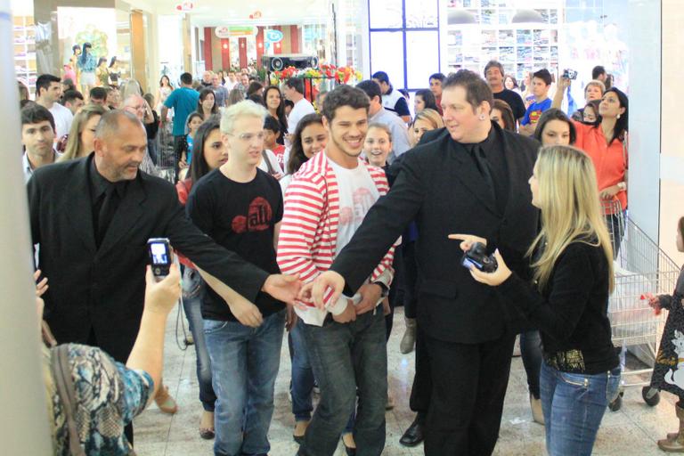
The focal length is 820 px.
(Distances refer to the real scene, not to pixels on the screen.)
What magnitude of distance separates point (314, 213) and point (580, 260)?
107 cm

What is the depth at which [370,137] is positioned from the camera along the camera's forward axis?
5027 millimetres

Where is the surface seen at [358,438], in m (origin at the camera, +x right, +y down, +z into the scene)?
(0.07, 0.93, 3.61)

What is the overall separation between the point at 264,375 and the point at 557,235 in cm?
153

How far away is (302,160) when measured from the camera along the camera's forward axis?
475 cm

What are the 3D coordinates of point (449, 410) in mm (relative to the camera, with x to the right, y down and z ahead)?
(449, 762, 3422)

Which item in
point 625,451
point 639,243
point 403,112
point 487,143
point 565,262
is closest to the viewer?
point 565,262

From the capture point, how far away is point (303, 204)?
3.34m

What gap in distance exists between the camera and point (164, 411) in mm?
4855

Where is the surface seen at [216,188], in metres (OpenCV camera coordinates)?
(-0.55, -0.17, 3.60)

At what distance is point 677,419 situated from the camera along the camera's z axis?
15.0 ft

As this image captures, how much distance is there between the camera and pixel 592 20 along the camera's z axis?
12.8m

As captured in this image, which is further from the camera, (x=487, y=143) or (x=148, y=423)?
(x=148, y=423)

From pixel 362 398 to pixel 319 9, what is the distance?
31.8 metres

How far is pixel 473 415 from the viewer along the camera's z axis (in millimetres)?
3598

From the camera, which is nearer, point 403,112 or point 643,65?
point 643,65

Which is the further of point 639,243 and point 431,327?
point 639,243

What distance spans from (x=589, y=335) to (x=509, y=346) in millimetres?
573

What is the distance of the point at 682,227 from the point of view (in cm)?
393

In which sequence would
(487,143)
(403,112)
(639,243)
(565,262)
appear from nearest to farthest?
1. (565,262)
2. (487,143)
3. (639,243)
4. (403,112)

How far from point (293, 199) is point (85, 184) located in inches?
33.4

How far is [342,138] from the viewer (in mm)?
3434

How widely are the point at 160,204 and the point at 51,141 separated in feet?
6.06
